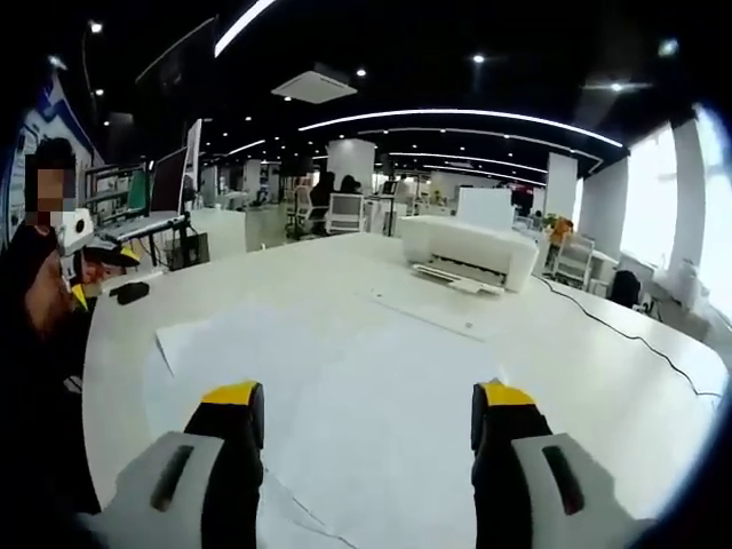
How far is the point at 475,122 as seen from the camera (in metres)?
3.768

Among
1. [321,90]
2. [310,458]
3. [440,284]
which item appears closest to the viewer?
[310,458]

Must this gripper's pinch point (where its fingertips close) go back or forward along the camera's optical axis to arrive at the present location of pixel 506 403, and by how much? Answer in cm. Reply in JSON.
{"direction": "back", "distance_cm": 4.2}

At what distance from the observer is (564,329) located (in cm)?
40.2

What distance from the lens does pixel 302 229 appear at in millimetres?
4363

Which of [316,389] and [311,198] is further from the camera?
[311,198]

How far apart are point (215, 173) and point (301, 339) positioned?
12.286 ft

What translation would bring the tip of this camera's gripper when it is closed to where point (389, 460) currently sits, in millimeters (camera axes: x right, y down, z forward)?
(10, 114, 49)

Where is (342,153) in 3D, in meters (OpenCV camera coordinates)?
(-0.550, -2.854, 4.991)

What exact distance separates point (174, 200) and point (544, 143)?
18.466ft

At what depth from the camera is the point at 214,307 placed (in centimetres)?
41.0

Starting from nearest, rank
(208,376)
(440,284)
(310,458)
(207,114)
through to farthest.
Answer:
(310,458), (208,376), (440,284), (207,114)

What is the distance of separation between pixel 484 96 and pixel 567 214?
10.251ft

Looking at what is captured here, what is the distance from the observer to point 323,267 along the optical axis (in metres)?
0.680

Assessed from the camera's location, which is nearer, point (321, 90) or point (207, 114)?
point (321, 90)

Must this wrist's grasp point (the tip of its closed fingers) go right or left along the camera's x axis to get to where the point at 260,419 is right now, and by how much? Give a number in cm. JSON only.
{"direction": "left", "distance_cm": 5.7}

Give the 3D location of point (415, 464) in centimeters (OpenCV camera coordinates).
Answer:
(4.6, 17.3, 17.1)

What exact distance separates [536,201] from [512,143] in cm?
151.8

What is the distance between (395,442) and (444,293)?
413mm

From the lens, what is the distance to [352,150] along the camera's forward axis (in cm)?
497.9

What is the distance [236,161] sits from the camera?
14.941 feet

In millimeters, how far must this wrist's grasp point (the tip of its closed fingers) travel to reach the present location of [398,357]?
214

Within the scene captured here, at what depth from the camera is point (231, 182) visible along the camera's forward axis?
15.249 feet

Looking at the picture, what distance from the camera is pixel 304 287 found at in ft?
1.757

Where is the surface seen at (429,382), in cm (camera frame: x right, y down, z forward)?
(8.1, 13.4, 28.3)

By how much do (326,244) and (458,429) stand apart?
812 millimetres
